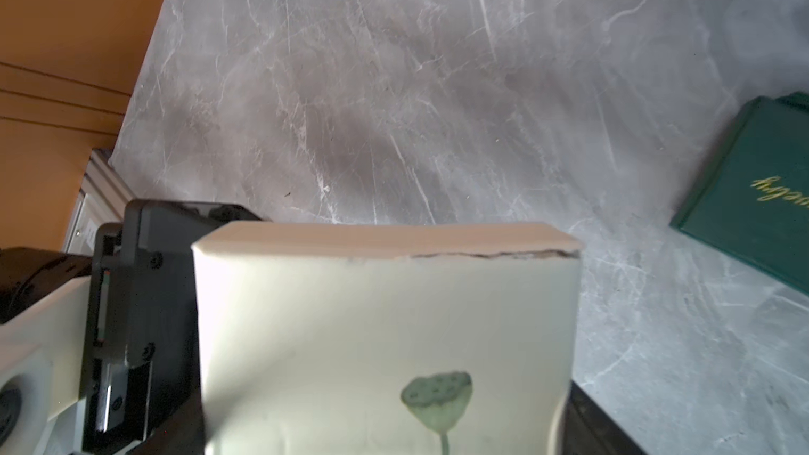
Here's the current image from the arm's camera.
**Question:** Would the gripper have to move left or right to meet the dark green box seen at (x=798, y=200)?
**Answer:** Right

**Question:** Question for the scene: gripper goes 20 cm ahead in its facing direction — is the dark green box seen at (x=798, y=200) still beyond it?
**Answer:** No

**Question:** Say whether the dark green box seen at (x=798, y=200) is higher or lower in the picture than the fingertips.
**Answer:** Higher

